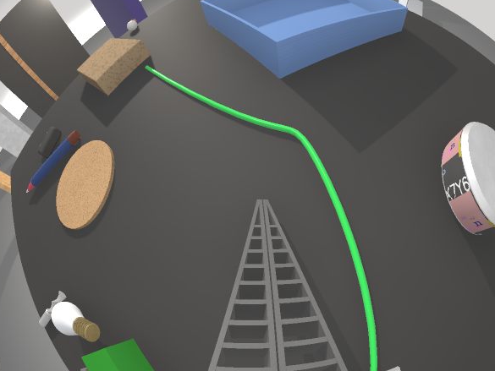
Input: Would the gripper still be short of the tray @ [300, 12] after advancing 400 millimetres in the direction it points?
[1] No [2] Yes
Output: 1
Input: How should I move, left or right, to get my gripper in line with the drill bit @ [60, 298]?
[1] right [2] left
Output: 2
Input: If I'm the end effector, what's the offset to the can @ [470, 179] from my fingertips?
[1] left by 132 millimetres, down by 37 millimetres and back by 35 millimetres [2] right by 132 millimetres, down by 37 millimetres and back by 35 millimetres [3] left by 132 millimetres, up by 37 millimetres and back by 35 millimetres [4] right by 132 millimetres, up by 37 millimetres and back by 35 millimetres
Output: 4
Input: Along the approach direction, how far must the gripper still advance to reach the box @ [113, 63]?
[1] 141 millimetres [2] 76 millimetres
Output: 1
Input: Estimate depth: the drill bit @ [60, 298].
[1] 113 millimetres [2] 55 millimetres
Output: 1
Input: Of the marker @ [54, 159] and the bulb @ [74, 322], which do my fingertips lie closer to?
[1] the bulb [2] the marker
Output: 1
